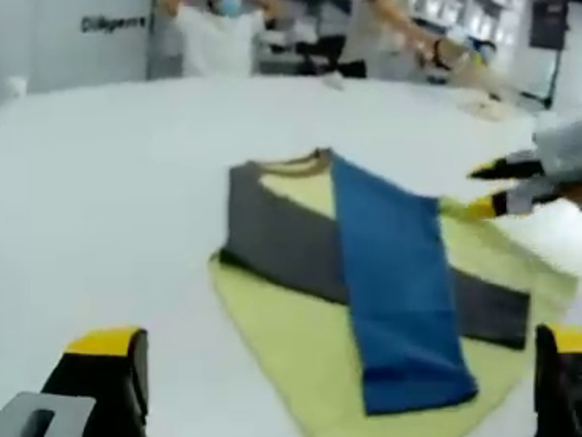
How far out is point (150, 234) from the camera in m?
0.345

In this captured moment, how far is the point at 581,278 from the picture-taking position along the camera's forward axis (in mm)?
320

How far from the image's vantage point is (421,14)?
2.633 m

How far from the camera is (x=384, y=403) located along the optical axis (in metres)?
0.206

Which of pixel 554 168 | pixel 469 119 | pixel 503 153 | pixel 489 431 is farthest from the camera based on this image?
pixel 469 119

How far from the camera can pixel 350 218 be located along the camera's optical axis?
1.329 ft

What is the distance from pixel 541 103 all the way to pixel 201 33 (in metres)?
2.129

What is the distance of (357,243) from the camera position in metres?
0.364

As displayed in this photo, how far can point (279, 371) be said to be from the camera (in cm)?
22.7

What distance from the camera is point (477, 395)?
20.6 cm

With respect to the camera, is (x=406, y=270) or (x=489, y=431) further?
(x=406, y=270)

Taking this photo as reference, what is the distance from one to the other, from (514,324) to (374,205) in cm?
23.3

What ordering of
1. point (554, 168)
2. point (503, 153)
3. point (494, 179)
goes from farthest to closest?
point (503, 153) > point (494, 179) > point (554, 168)

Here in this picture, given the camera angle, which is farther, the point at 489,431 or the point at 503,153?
the point at 503,153

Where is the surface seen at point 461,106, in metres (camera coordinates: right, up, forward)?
(0.699, 0.457, 1.203)

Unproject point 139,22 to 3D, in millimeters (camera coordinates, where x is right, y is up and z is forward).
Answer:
(-1238, 1452, 2095)

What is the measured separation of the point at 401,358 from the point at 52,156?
584 millimetres

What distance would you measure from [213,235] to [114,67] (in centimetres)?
254.9

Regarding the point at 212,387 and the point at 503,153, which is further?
the point at 503,153

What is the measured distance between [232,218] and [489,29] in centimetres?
456.8

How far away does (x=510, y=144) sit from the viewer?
2.694 feet

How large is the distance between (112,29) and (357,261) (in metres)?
2.668

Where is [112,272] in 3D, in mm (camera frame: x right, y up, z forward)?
(-173, -55, 289)
